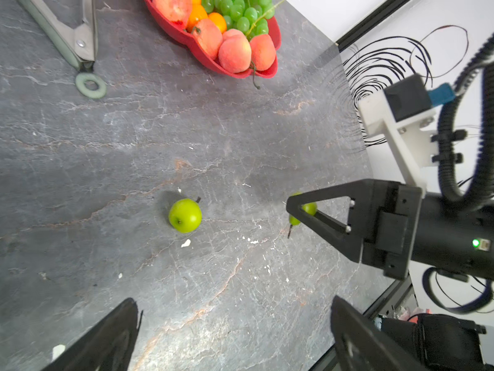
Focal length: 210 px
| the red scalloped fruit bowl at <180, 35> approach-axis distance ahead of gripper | 21 centimeters |
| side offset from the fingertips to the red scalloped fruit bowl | Left by 6 centimeters |
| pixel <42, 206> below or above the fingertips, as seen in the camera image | Above |
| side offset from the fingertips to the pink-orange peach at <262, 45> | Right by 4 centimeters |
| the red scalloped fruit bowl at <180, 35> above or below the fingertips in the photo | Above |
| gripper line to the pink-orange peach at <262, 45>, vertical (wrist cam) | Up by 12 centimeters |
